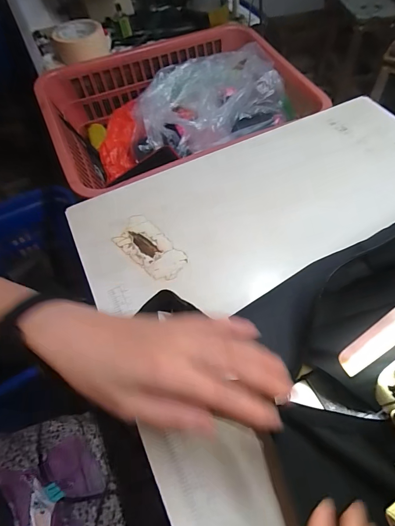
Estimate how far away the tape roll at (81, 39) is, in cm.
68.7
